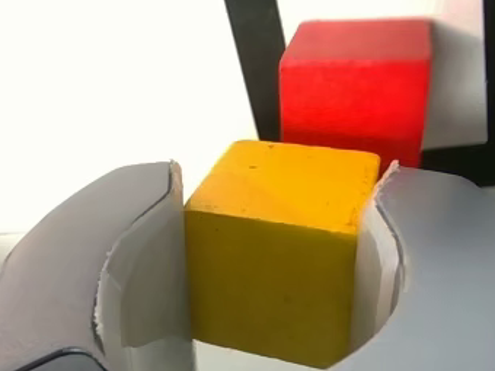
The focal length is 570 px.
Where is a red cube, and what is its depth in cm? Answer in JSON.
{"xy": [354, 77], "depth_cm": 14.9}
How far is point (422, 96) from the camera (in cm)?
14.6
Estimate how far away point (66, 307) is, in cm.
8.1
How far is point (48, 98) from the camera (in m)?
0.242
